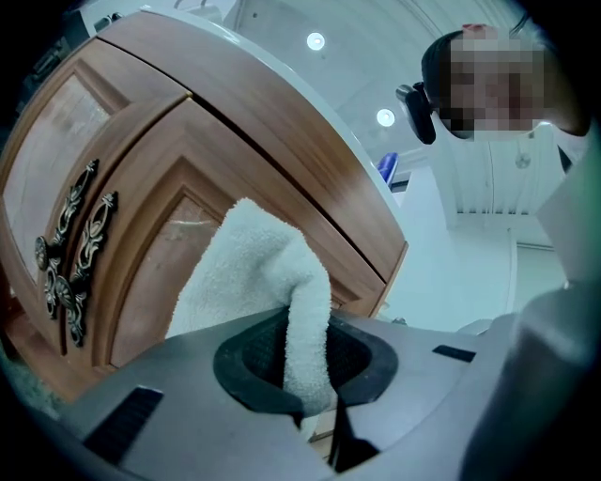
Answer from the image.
Q1. Depth reading at the cloth @ [253, 273] in cm?
A1. 8.3 cm.

Q2. Measure the spot at pixel [279, 167] to the cloth @ [253, 273], straight line. Measure in cm.
A2. 7.5 cm.

Q3. Taking the spot at pixel [338, 227] as the reference, how far behind it is the spot at pixel [408, 215] in depth in cm?
A3. 278.2 cm.

Q4. depth of the spot at pixel [279, 167]
Measure in cm.
A4. 9.5 cm.

